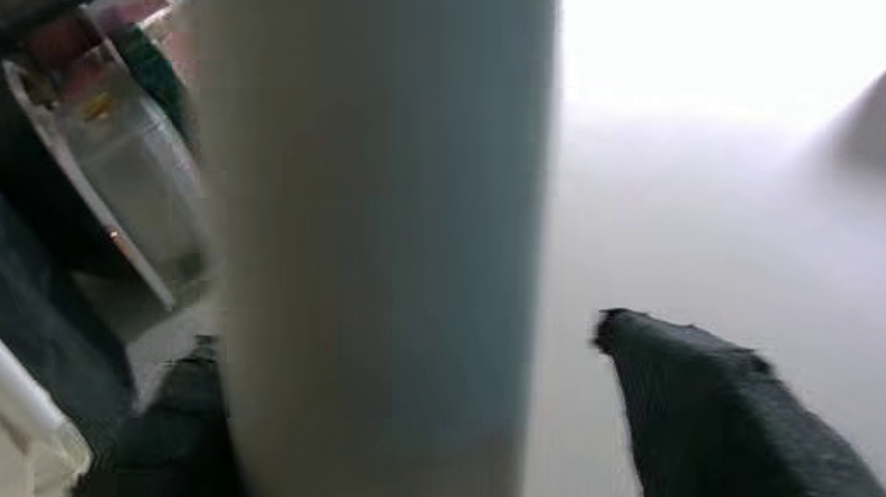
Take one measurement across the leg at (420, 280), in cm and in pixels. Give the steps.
True span: about 2.9 cm
Opposite edges: (217, 280), (535, 280)
Span in the image = 535 - 217 = 318 px
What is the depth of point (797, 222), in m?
0.82
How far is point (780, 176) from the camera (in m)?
0.85
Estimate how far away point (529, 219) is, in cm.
6.2
